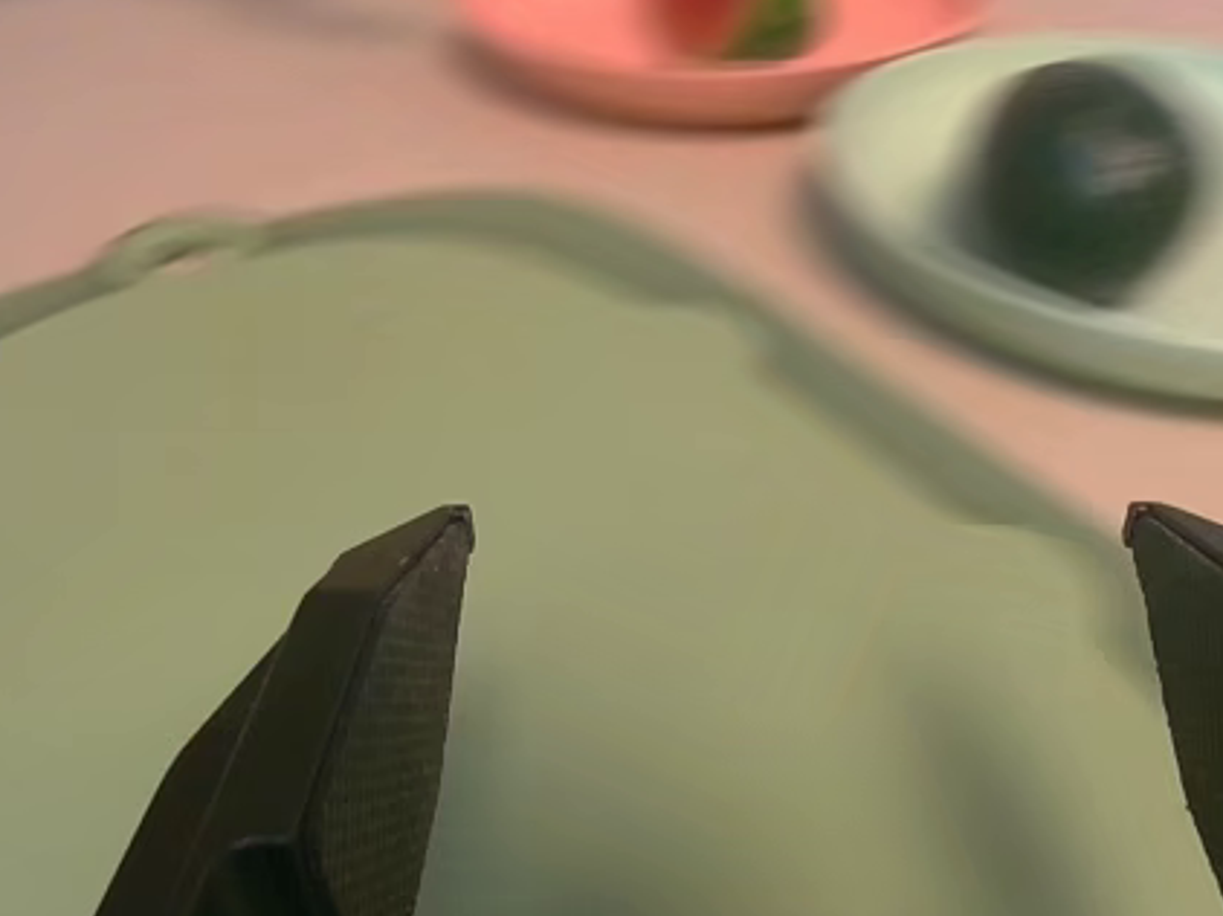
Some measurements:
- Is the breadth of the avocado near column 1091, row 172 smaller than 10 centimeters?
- Yes.
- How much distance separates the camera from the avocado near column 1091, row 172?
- Roughly 24.2 centimeters.
